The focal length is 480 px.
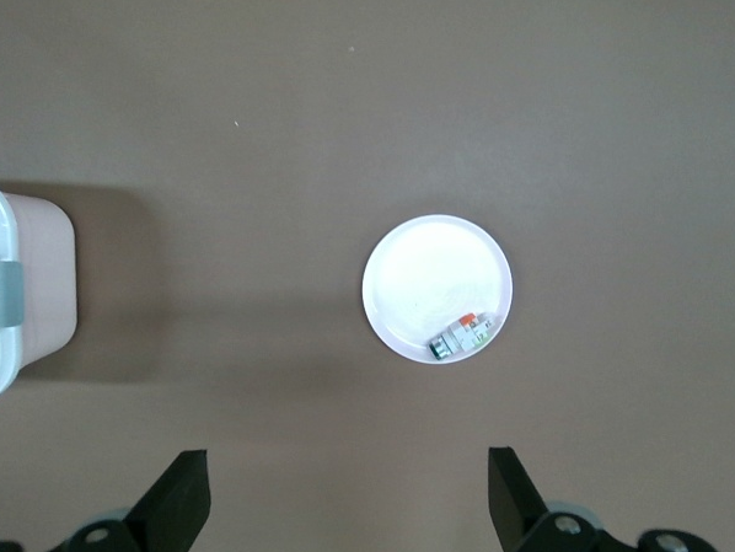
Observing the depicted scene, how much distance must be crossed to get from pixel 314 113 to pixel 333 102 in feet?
0.091

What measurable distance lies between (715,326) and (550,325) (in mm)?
211

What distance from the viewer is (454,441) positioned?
24.39 inches

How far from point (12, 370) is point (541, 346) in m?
0.594

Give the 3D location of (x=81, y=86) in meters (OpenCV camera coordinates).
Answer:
(-0.356, -0.236, 0.601)

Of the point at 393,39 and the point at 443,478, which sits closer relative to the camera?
the point at 393,39

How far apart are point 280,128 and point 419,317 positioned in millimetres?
292

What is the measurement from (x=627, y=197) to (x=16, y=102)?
77.1cm

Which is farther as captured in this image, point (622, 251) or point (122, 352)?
point (122, 352)

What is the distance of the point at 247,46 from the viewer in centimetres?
58.5

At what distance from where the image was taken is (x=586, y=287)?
1.937ft

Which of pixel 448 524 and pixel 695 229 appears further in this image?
pixel 448 524

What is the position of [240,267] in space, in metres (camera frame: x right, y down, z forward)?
(-0.162, -0.011, 0.613)

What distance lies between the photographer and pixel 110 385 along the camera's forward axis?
0.638m

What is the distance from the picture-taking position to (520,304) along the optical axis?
0.597 metres

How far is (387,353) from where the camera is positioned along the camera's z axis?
0.613 m

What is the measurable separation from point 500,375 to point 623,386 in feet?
0.524

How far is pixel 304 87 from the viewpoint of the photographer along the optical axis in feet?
1.923

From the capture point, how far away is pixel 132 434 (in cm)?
64.3

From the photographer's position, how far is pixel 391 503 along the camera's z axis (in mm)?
633

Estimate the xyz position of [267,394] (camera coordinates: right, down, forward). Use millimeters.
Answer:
(-132, 156, 627)
